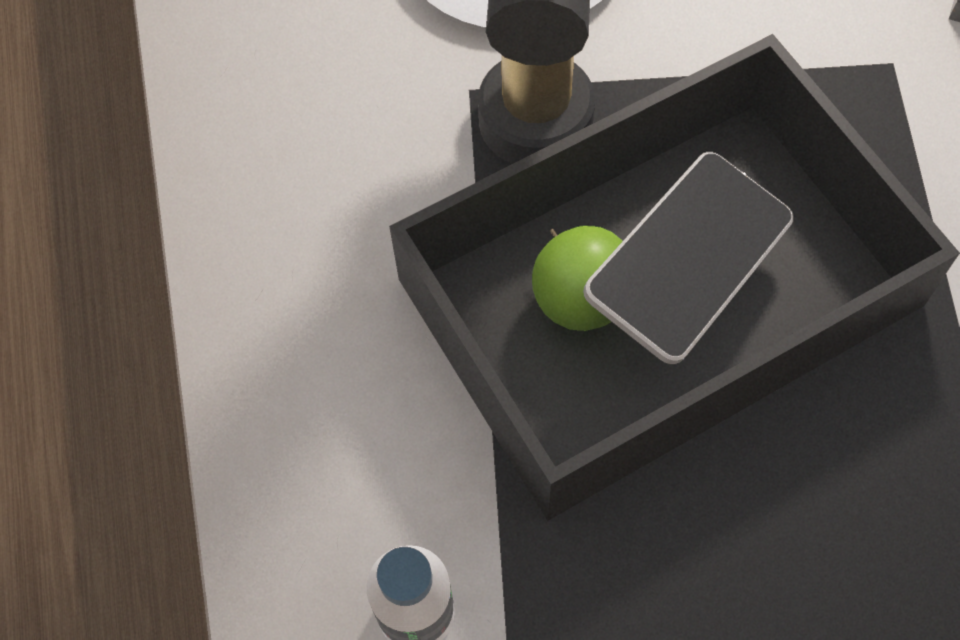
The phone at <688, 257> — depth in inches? 31.3 inches.
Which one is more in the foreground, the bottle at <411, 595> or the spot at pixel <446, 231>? The bottle at <411, 595>.
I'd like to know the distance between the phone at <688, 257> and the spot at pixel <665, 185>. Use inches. 4.4 inches.
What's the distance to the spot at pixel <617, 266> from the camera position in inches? 30.7 inches.
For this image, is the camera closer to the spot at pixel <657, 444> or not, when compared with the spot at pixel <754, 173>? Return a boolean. True
